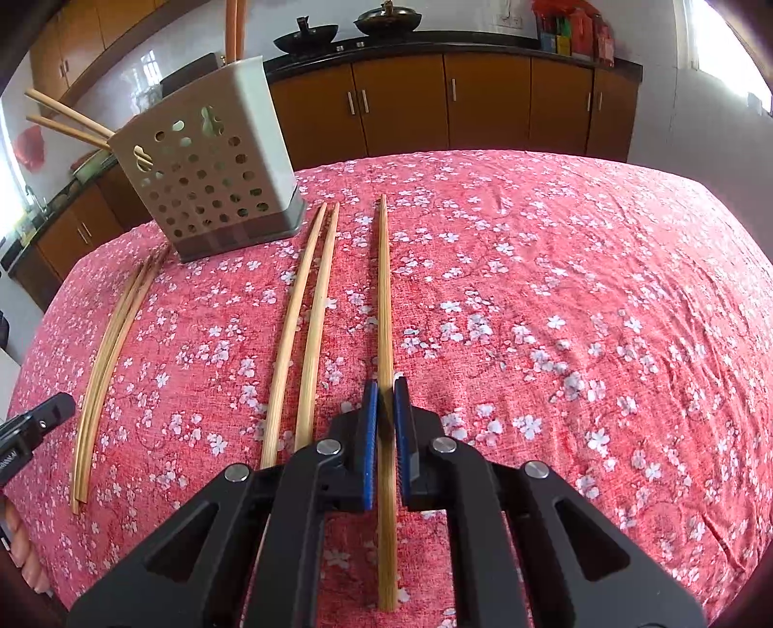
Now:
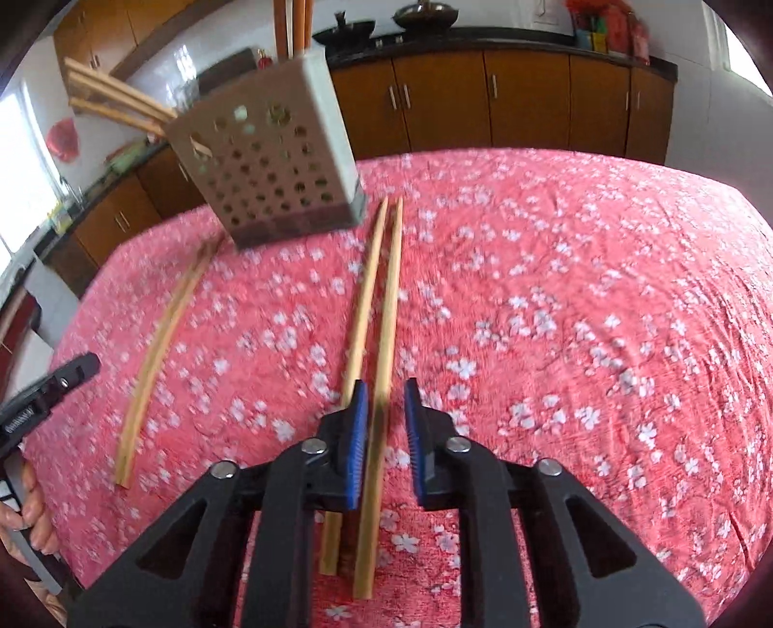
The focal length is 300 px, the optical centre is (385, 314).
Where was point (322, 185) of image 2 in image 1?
[257, 194]
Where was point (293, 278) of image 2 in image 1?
[229, 289]
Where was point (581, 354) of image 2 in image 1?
[520, 359]
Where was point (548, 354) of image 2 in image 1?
[482, 361]
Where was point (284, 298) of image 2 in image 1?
[220, 310]
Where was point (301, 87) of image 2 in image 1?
[233, 96]
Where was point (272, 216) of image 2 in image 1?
[212, 227]
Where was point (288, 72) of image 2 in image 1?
[221, 83]
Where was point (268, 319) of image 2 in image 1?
[204, 332]
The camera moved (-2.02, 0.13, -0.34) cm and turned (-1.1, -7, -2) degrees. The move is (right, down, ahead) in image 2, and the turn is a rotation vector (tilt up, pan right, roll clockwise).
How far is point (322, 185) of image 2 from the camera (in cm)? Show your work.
In image 1: (257, 194)
Lens distortion: too large to triangulate
Depth ≈ 20.8 cm
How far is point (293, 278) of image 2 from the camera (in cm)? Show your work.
In image 1: (229, 289)
Lens distortion: too large to triangulate
Depth ≈ 21.1 cm
